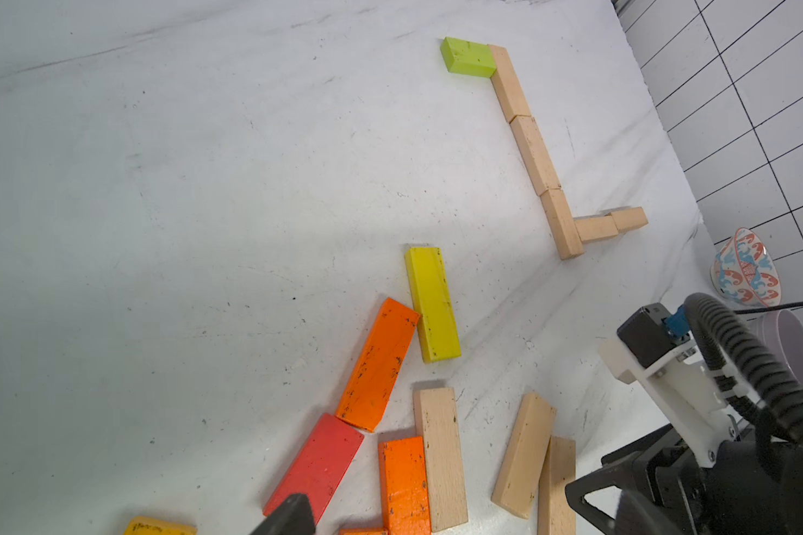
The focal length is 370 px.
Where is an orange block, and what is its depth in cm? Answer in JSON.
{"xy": [403, 473], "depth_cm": 24.6}
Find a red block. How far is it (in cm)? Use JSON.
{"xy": [316, 471], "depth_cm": 22.1}
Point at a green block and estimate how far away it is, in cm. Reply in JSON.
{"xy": [468, 56], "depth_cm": 40.2}
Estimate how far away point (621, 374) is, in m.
0.249
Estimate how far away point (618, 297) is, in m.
0.443
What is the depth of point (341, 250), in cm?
28.2
